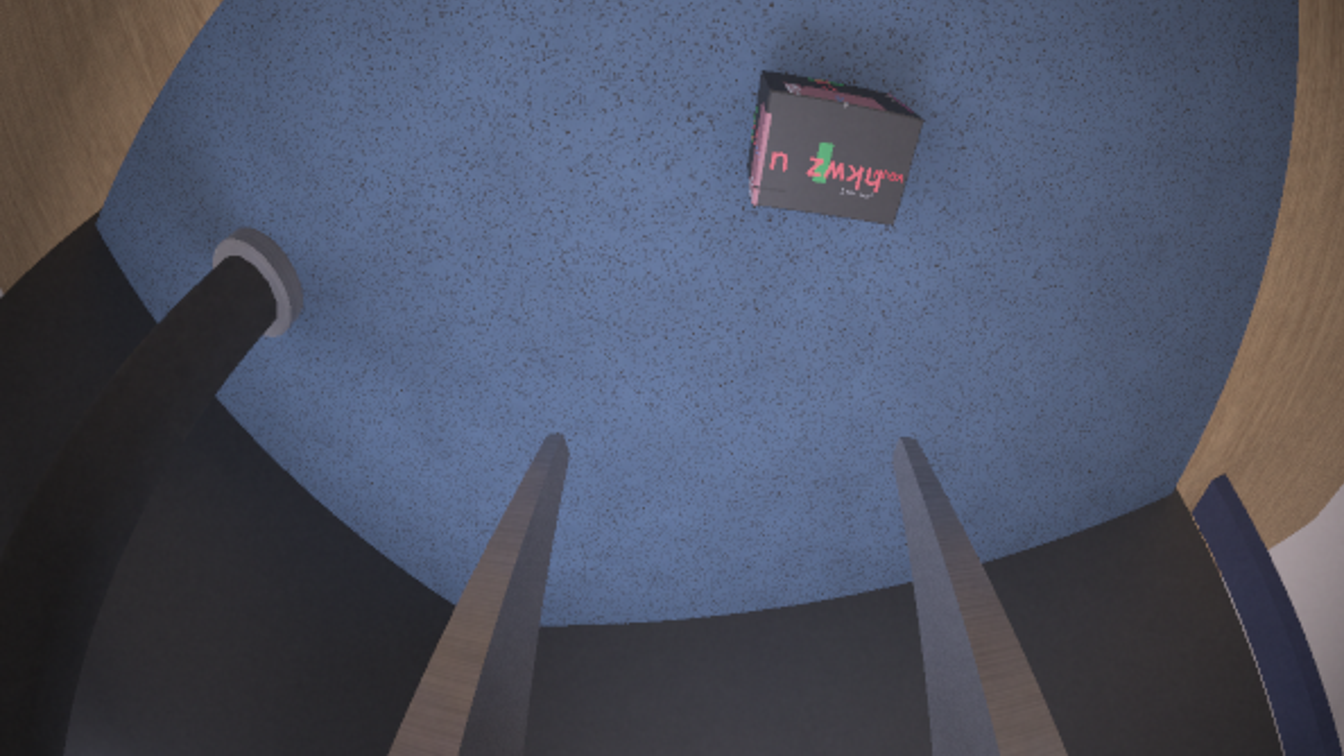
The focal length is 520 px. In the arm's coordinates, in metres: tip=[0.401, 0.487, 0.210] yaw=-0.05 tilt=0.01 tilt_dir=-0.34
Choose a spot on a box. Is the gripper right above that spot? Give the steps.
Box: at (829, 148)
Spot straight below the gripper: (728, 141)
Offset right in the picture ≈ 0.040 m
Offset up in the picture ≈ 0.014 m
Picture right, in the arm's axes = (cos(yaw), sin(yaw)) = (cos(-0.05), sin(-0.05)) = (0.999, -0.050)
Picture up, in the arm's axes = (-sin(yaw), cos(yaw)) = (0.050, 0.999)
Move = offset right × picture right + offset up × picture up = 0.040 × (0.999, -0.050) + 0.014 × (0.050, 0.999) = (0.041, 0.012) m
New position = tip + move = (0.401, 0.487) + (0.041, 0.012) = (0.442, 0.499) m
Length of the move = √(0.041² + 0.012²) = 0.043 m
Lined up (within 0.02 m)? 0.043 ≥ 0.02, so no
